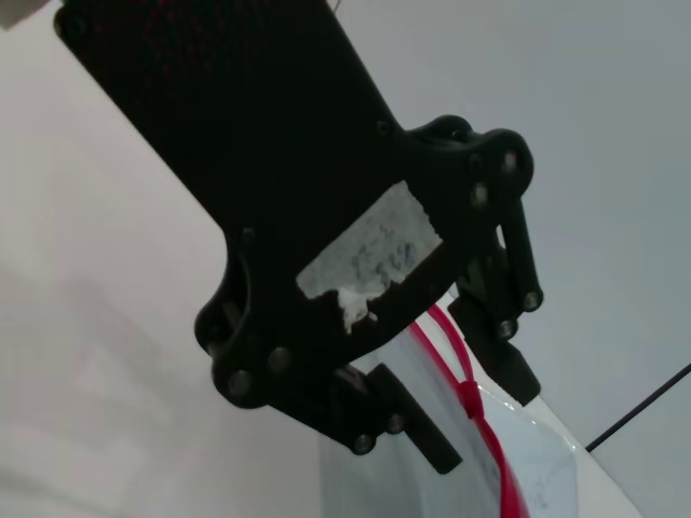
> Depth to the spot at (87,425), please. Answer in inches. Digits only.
11.7
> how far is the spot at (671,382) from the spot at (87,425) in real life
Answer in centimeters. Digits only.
33.9
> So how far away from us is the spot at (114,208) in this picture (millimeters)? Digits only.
403
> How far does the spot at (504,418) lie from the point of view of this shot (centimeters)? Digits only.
44.6
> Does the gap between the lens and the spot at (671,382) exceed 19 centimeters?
yes
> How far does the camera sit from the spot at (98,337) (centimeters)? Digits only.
33.3
